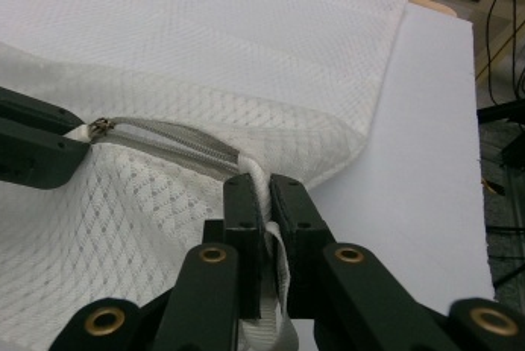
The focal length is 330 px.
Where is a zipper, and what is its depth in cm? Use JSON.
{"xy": [175, 142], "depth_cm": 12.0}
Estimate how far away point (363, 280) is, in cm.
6.0
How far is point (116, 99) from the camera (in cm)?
19.6
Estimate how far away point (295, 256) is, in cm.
7.5
